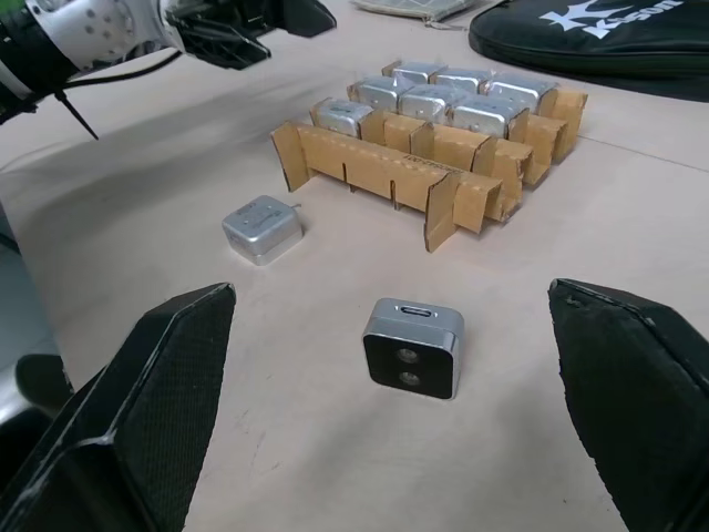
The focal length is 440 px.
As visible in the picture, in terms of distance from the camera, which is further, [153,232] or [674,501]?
[153,232]

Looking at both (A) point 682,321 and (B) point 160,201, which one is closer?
(A) point 682,321

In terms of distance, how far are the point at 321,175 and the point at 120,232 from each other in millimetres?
165

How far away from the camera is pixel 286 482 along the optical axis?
0.18m

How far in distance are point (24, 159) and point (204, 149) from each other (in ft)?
0.72

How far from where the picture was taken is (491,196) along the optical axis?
0.857 feet

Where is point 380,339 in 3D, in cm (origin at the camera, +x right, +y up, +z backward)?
(1.3, -3.2, -18.8)

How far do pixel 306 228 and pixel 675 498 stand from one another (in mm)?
268

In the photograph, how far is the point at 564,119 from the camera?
1.027 feet

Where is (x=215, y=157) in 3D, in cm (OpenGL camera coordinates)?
(-12.6, 10.0, -40.6)

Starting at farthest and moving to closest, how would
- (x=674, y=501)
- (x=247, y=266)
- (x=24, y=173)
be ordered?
(x=24, y=173) > (x=247, y=266) > (x=674, y=501)

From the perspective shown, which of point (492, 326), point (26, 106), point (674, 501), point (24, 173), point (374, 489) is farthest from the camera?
point (24, 173)

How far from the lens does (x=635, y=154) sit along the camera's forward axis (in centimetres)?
32.0

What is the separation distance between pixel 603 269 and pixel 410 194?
12.2cm

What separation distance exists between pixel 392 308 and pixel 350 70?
1.367ft

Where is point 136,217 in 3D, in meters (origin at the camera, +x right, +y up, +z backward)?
(-0.173, 0.039, -0.353)

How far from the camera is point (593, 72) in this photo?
406 millimetres

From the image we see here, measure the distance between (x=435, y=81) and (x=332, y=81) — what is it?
0.17 m

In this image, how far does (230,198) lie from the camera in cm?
35.3

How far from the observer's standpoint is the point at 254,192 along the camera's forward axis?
0.36 m

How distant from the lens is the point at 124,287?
0.29m

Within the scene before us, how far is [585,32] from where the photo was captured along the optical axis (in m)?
0.41

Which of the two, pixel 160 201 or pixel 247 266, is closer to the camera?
pixel 247 266
